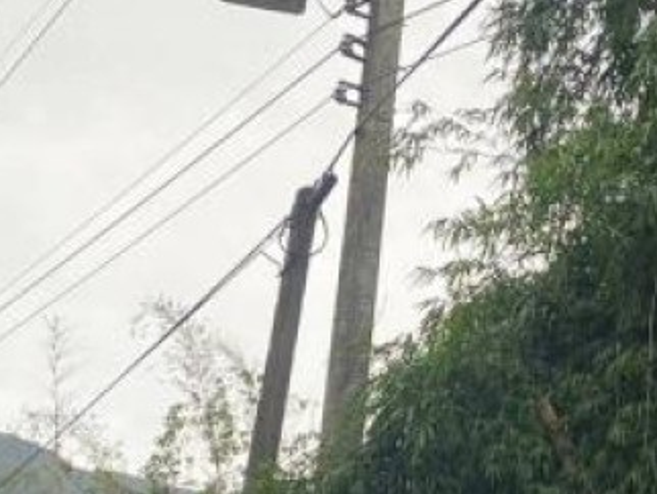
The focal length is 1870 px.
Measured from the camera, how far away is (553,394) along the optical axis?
10.3 m

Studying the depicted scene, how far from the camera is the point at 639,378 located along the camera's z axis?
992 cm

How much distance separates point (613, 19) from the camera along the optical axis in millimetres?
11220

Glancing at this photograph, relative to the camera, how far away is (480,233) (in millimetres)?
10802

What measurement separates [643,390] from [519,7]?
3126 millimetres

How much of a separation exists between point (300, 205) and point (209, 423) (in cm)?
606

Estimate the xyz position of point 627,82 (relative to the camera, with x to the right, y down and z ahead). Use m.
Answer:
(1.76, -0.96, 10.91)

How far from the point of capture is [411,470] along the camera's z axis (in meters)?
10.4

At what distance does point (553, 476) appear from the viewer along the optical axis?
988cm

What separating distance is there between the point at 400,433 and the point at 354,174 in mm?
1727

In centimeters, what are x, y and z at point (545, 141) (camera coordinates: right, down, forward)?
(133, -65, 1141)

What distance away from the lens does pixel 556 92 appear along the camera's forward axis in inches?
459

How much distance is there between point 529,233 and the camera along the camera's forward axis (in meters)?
10.6

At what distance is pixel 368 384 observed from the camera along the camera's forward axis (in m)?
10.8

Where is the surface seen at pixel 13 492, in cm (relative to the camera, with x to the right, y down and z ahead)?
(-449, 350, 2679)
